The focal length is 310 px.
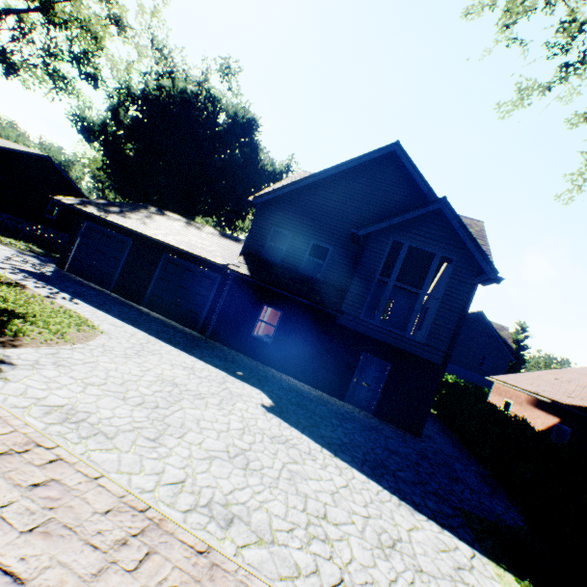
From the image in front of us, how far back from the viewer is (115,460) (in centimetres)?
446

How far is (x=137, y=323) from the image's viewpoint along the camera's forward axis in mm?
12177

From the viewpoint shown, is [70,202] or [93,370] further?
[70,202]

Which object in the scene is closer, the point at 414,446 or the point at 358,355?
the point at 414,446

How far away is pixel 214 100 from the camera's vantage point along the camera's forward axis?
39561 millimetres

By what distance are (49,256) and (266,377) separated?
55.9 feet

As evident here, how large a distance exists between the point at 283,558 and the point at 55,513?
108 inches

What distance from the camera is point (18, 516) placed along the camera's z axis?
10.2 ft

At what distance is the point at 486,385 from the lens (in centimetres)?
3965

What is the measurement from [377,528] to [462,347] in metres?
40.8

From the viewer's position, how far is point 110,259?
53.6ft

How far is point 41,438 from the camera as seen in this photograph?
4.29 metres

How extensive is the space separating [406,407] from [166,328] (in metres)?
10.6

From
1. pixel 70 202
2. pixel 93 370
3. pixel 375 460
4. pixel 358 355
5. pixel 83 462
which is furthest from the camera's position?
pixel 70 202

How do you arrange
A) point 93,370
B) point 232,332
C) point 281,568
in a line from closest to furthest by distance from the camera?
point 281,568 < point 93,370 < point 232,332

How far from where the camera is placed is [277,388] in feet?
36.5

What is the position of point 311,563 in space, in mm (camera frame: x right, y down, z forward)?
(238, 3538, 4111)

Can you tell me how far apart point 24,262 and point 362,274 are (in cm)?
1602

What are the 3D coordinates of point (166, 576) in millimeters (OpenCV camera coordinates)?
(-1288, 2861, 3142)

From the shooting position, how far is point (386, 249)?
1236 centimetres

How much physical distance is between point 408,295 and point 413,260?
291 cm

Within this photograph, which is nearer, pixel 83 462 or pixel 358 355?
pixel 83 462

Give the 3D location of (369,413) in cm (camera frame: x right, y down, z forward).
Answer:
(317, 496, 1299)
